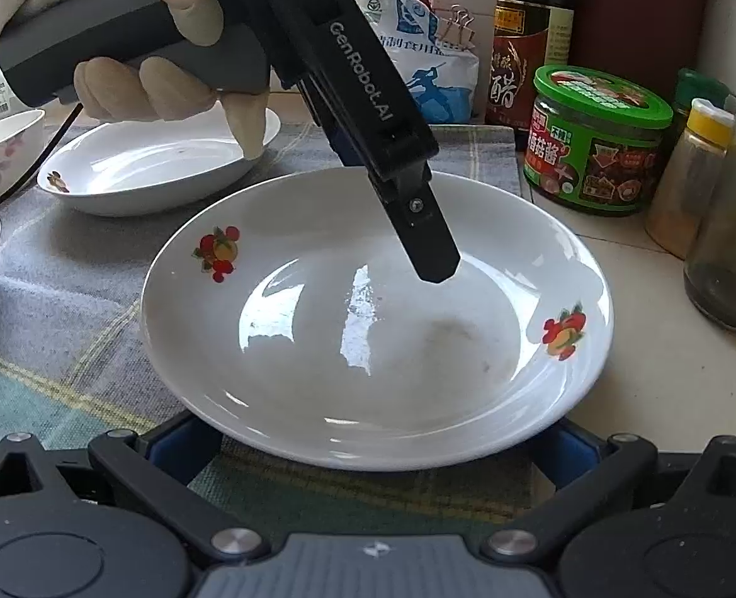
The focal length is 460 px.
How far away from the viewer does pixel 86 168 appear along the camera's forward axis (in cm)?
31.0

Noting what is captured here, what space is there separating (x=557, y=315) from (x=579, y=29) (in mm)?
292

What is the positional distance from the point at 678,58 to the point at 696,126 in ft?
0.44

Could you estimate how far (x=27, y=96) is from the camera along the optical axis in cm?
14.9

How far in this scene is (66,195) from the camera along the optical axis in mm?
232

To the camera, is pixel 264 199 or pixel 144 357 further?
pixel 264 199

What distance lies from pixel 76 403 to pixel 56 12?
0.16m

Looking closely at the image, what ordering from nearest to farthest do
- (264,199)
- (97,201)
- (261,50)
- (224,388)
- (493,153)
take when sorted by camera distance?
(224,388) → (261,50) → (264,199) → (97,201) → (493,153)

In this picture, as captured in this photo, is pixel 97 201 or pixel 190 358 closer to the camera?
pixel 190 358

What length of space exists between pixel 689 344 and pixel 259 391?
19.9cm

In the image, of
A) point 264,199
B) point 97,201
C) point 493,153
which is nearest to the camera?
point 264,199

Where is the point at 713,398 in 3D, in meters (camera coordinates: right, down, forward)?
(0.154, 0.045, 0.164)

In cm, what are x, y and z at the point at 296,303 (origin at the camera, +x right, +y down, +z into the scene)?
(-2.8, 0.2, 18.4)

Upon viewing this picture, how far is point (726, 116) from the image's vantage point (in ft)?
0.66

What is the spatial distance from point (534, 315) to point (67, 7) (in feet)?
0.75

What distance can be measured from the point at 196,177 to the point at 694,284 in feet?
0.94

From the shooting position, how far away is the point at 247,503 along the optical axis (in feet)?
0.43

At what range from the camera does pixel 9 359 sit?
0.17 metres

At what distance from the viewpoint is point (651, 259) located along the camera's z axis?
9.80 inches

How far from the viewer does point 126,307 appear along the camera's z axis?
202mm

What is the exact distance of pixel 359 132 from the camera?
123mm

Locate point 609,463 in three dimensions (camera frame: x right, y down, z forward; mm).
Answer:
(45, 31, 74)
